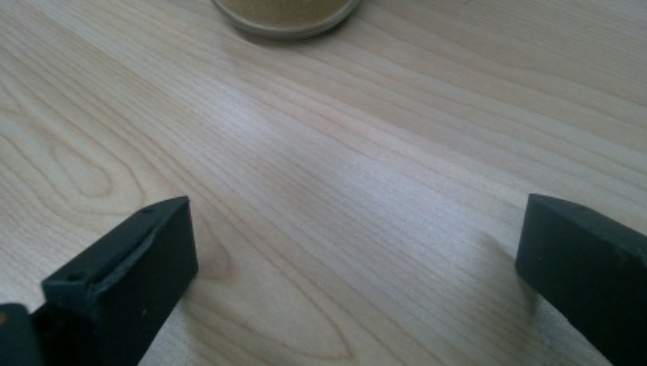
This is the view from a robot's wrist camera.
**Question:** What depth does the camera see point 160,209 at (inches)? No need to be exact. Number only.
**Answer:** 3

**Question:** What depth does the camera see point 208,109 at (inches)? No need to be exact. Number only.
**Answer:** 6

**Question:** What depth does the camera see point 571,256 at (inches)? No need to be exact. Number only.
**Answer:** 3

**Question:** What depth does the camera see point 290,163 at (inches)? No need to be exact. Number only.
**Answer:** 5

